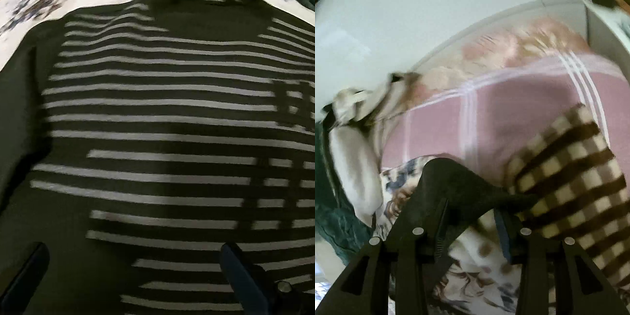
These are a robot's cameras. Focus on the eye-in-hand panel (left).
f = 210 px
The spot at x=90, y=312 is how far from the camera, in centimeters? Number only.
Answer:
13.2
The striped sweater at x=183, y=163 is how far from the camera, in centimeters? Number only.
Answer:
16.2
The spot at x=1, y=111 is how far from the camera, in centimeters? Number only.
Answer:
18.9
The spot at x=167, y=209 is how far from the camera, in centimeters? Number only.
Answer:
15.4
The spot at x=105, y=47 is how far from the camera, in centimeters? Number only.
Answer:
20.2
